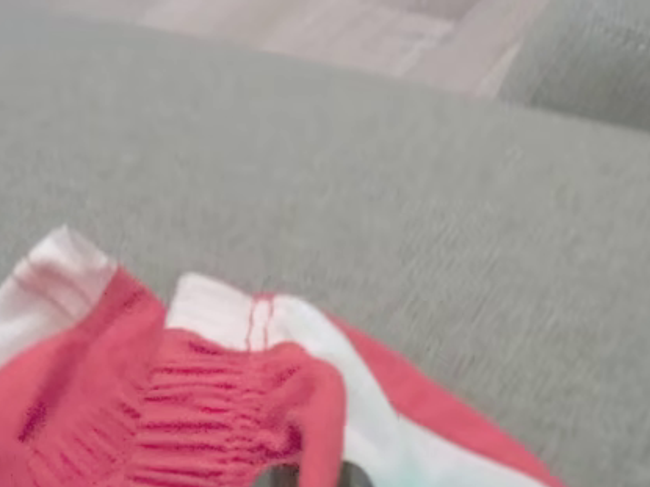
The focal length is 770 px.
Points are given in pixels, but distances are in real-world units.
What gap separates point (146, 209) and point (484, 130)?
11.1cm

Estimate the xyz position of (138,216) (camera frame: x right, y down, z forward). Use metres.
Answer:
(-0.054, -0.007, 0.231)

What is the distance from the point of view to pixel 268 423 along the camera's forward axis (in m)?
0.113

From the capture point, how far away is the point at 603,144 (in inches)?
10.10

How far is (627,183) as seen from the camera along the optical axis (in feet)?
0.776

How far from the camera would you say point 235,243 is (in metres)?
0.218

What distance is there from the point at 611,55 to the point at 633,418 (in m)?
0.299

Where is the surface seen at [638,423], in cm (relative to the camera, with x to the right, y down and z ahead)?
(6.5, 3.7, 15.8)

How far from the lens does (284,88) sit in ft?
0.976

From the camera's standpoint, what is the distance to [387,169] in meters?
0.248

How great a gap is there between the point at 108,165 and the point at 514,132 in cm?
13.0

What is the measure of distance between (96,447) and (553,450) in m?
0.090

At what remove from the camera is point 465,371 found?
0.172m

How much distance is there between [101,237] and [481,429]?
129 millimetres

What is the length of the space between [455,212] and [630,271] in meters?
0.050

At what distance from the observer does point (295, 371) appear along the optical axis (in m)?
0.119

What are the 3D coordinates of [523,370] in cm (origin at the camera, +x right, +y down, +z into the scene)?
(4.5, 2.8, 17.2)

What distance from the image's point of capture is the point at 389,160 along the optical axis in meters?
0.252
